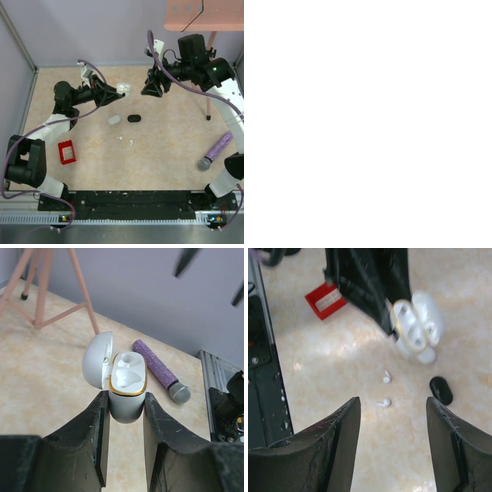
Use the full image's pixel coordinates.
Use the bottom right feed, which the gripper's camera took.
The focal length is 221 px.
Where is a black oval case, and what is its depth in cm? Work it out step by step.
Location: (441, 390)
Edge pixels: (434, 376), (447, 405)
Size in the image = √((447 − 434)² + (405 − 376)²) = 32 px
Real size ≈ 6.7 cm
Distance = focal length × real size ÷ size in the image = 221 × 6.7 ÷ 32 = 46.3 cm
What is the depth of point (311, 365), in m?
0.53
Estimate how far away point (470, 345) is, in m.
0.51
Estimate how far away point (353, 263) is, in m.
0.21
